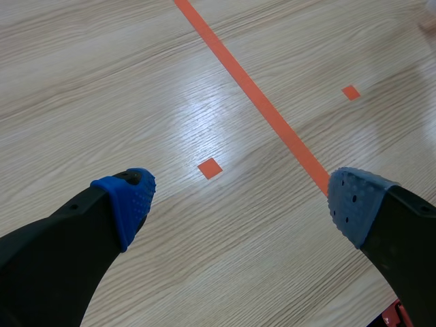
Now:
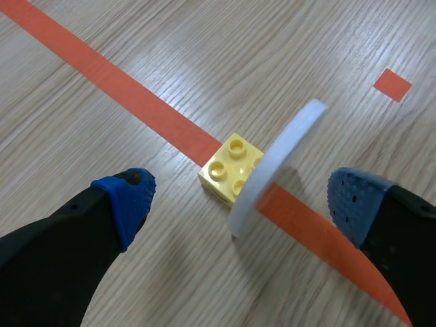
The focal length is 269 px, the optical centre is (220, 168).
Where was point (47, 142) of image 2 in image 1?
[178, 58]
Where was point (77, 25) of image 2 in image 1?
[206, 11]
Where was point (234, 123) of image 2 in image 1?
[269, 80]
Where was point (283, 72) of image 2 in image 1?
[301, 66]
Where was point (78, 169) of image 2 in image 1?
[189, 74]
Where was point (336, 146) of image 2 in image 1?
[314, 105]
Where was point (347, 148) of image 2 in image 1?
[319, 108]
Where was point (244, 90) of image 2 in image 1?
[279, 68]
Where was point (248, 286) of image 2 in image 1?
[253, 145]
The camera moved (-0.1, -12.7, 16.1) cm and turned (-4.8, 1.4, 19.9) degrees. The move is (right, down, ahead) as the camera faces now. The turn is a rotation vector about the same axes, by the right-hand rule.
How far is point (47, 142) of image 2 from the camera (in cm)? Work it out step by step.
In image 1: (178, 58)
Lens distortion: small
Without the rotation = (178, 58) rotated by (4.8, -1.4, -19.9) degrees = (129, 54)
Disparity in y = 54 - 142 = -88 px
Pixels from centre = 54 - 168 = -114 px
Depth = (focal length × move down - pixels from centre × move ahead) / disparity = (269 × (-12.7) - (-114) × 16.1) / (-88) = (-3416.3 - (-1835.4)) / (-88) = -1580.9 / (-88) = 18.0 cm
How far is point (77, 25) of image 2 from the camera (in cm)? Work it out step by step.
In image 1: (206, 11)
Lens distortion: small
Without the rotation = (206, 11) rotated by (4.8, -1.4, -19.9) degrees = (139, -5)
Disparity in x = 139 - 77 = 62 px
Pixels from centre = 139 - 220 = -81 px
Depth = (focal length × move right - pixels from centre × move ahead) / disparity = (269 × (-0.1) - (-81) × 16.1) / 62 = (-26.9 - (-1304.1)) / 62 = 1277.2 / 62 = 20.6 cm
